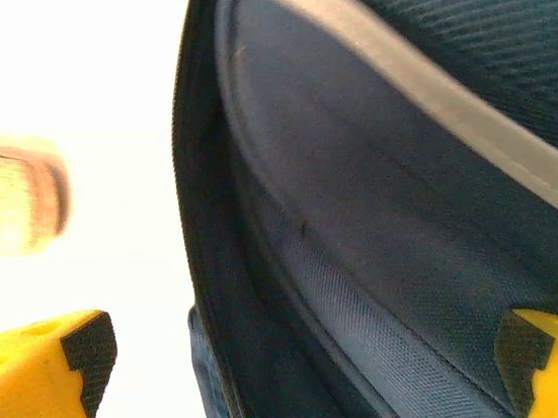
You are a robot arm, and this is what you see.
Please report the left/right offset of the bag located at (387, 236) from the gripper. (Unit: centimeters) 2.1 cm right
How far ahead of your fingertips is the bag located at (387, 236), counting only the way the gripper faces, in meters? 0.019 m
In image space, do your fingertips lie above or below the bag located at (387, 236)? below
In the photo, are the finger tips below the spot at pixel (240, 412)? no
